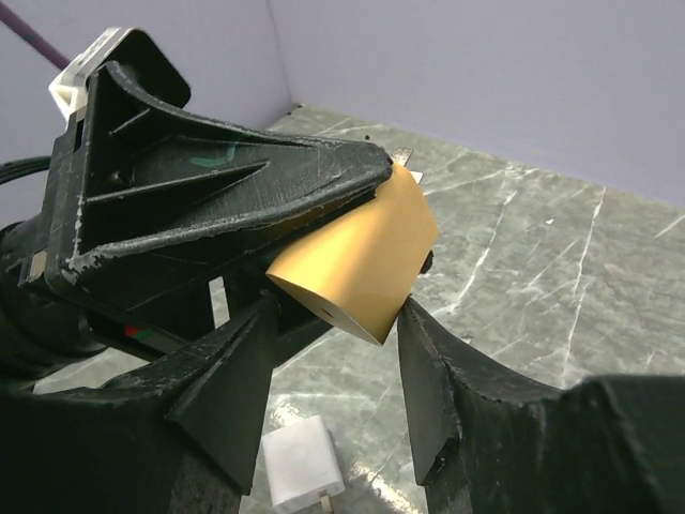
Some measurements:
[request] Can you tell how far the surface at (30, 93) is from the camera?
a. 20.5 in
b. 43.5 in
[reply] a
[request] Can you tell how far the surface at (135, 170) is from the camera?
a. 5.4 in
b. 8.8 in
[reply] a
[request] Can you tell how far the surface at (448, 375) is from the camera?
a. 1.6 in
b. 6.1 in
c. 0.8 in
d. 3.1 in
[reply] d
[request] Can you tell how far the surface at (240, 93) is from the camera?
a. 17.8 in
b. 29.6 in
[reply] b
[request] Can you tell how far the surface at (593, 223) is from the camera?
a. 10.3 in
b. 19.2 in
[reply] b
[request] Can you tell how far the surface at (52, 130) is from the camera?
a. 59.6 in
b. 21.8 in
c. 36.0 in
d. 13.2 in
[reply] b
